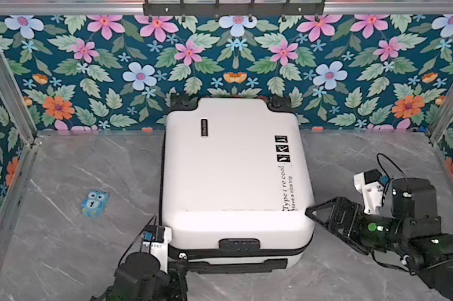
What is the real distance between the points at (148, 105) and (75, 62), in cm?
22.0
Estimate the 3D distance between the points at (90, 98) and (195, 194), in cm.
51.3
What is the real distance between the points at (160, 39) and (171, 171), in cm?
35.9
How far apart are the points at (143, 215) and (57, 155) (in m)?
0.333
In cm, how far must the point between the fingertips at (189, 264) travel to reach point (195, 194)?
14.8
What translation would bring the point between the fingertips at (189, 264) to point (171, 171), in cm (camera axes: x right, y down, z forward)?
-3.7, -19.1, 1.3
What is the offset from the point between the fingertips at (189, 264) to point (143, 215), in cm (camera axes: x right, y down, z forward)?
-12.3, -8.3, 18.5
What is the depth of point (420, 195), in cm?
64.9
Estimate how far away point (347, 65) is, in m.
1.093
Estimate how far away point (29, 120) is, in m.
1.218
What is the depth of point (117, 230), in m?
1.021
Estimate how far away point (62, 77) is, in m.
1.110
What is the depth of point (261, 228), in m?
0.815
